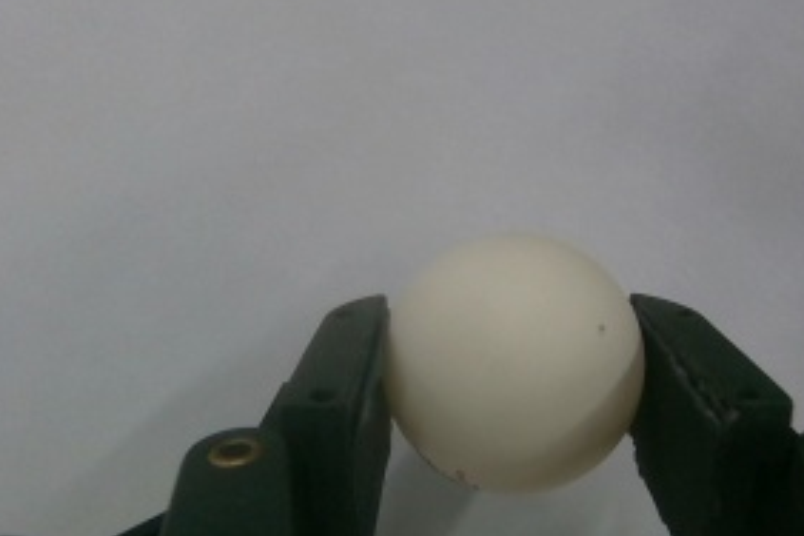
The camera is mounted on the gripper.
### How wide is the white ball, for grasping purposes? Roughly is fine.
It measures about 3 cm.

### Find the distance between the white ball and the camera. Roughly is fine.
The camera is 7 cm from the white ball.

